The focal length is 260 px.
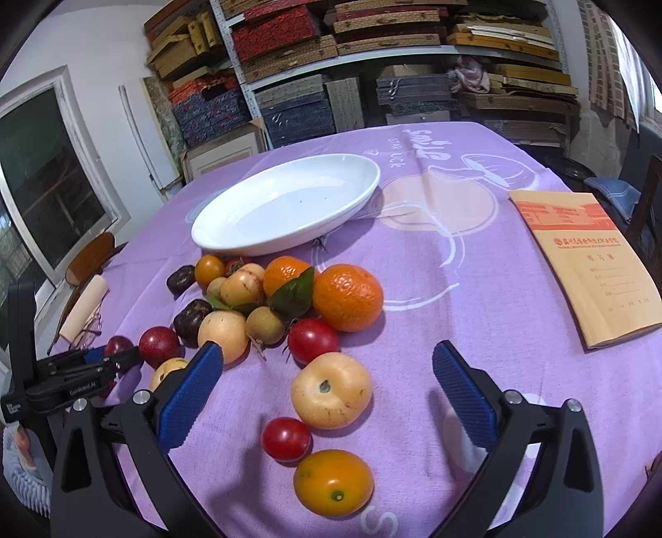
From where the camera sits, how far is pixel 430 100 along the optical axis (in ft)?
3.356

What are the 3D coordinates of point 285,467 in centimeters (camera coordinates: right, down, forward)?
(-2.4, 11.4, 11.5)

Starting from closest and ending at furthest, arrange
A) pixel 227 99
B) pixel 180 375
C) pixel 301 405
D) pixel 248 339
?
pixel 180 375 < pixel 301 405 < pixel 248 339 < pixel 227 99

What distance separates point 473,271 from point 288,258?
15.0cm

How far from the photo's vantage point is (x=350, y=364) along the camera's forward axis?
12.9 cm

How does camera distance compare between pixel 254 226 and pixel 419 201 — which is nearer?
pixel 419 201

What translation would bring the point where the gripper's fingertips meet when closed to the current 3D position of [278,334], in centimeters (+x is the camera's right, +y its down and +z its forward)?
(-3.7, 0.9, 5.2)

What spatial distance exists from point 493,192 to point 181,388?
354 millimetres

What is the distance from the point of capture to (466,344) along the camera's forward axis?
14.3 cm

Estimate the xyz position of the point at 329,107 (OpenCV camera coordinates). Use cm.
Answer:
(1.7, -90.5, 118.8)

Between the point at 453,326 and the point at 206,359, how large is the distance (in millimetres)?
150

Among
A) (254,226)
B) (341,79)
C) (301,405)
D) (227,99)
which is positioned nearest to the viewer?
(301,405)

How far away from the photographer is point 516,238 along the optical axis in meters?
0.196

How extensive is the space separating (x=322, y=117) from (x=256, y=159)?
77.7cm

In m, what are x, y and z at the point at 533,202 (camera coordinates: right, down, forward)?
(0.240, -0.081, 0.215)

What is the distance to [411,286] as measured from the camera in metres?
0.192

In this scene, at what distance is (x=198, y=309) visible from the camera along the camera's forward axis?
0.208m

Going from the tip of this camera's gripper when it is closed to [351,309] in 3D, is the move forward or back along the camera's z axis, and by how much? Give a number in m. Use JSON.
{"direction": "forward", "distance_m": 0.024}

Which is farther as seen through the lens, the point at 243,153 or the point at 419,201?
the point at 243,153

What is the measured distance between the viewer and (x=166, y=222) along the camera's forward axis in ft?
1.695

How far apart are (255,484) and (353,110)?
4.876 ft

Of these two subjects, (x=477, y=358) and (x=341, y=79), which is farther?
(x=341, y=79)

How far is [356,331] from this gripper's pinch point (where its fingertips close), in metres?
0.041

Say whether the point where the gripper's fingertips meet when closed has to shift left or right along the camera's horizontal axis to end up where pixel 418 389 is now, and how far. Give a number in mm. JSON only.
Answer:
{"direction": "right", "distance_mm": 53}

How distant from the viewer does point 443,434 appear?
0.108 metres

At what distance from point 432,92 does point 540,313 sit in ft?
4.439

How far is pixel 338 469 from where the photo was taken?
0.285 feet
